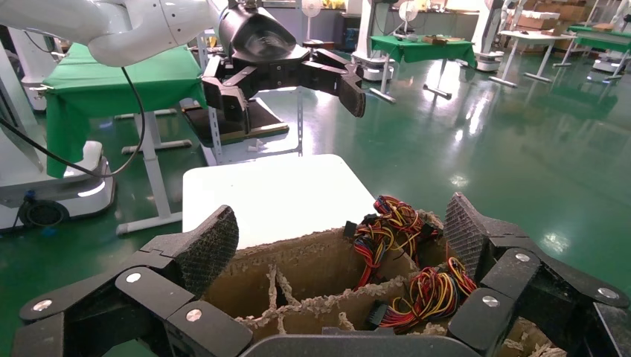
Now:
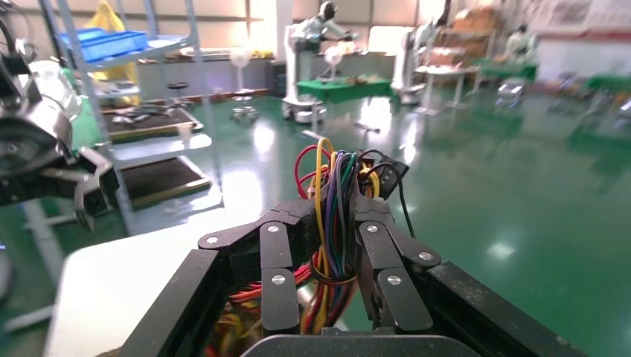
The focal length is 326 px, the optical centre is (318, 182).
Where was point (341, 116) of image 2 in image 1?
[405, 78]
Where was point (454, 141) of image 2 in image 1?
[532, 116]
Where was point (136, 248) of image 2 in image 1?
[241, 173]
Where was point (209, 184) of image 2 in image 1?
[287, 128]
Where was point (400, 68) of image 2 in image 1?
[482, 29]
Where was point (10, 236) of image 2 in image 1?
[110, 156]
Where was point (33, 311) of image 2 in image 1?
[134, 221]
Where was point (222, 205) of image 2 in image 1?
[299, 150]
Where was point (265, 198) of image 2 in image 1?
[331, 150]
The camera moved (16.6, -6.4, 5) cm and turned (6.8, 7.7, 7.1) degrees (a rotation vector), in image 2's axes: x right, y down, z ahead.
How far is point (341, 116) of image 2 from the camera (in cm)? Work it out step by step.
Same point in image 1: (405, 78)
Lens distortion: small
Corrected for the turn = (405, 78) rotated by (-6.8, -7.7, -7.1) degrees = (347, 114)
Parallax in x = 347 − 341 = 6 px, too small to triangulate
Depth by eye ≈ 513.0 cm
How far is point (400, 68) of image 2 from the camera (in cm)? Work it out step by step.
Same point in image 1: (482, 29)
Lens distortion: small
Corrected for the turn = (482, 29) rotated by (-6.8, -7.7, -7.1) degrees = (409, 66)
Parallax in x = 409 − 400 = 9 px, too small to triangulate
Depth by eye ≈ 594.2 cm
